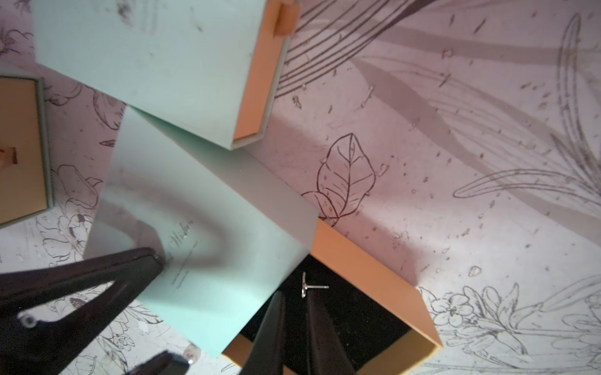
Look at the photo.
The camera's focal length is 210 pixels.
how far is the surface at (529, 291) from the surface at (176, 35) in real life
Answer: roughly 19.3 centimeters
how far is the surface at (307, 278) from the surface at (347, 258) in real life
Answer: roughly 2.3 centimeters
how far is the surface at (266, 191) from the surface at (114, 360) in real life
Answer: roughly 25.9 centimeters
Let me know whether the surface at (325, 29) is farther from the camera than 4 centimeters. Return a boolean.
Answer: true
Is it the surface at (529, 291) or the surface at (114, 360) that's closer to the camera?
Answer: the surface at (529, 291)
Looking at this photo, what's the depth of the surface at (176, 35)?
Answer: roughly 7.1 centimeters
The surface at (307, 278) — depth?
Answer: roughly 11.0 centimeters
